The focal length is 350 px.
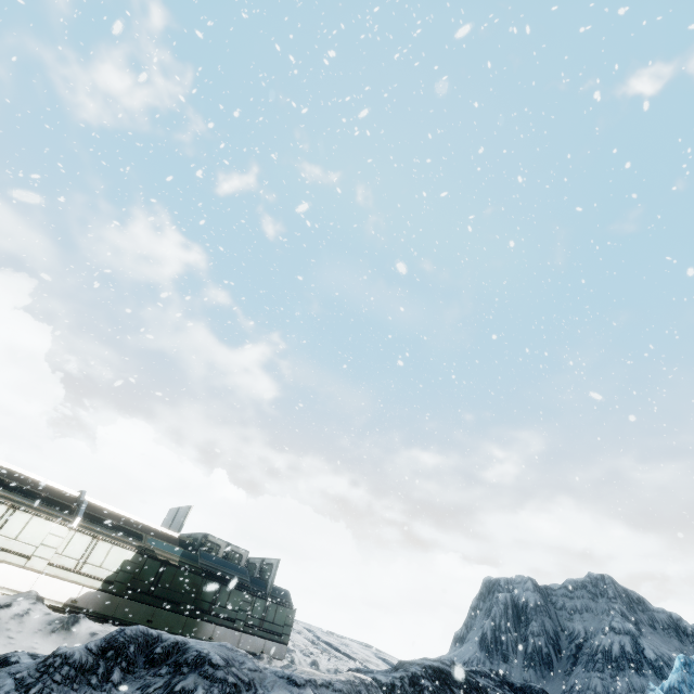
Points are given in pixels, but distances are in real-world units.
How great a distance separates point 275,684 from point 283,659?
2102 centimetres

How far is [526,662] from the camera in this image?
2542 cm

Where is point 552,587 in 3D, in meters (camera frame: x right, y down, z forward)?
(18.63, 21.77, 31.45)

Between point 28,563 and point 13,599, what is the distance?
276cm

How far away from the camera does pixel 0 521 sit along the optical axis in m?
14.2

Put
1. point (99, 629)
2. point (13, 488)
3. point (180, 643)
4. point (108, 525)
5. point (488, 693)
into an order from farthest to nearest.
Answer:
point (108, 525)
point (13, 488)
point (488, 693)
point (99, 629)
point (180, 643)

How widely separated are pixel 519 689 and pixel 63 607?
2312 centimetres

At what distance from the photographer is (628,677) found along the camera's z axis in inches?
813

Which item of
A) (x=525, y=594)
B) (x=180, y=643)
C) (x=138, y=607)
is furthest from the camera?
(x=525, y=594)

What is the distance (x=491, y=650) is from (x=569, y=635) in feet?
19.7

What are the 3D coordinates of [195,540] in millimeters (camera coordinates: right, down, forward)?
(-9577, 12254, 21969)

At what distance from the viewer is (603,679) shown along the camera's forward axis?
21.1m

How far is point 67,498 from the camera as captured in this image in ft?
58.7

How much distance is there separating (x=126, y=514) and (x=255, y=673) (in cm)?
1922

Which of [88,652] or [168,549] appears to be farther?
[168,549]

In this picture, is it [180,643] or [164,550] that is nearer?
[180,643]

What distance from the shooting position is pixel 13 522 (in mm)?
14484

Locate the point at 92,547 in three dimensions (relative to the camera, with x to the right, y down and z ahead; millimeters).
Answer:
(-11782, 9270, 16078)

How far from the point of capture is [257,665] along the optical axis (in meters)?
5.58

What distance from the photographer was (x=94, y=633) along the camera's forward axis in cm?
1205

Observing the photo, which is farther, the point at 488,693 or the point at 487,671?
the point at 487,671

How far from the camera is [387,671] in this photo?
18.0m

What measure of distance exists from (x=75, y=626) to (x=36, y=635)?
4.38ft
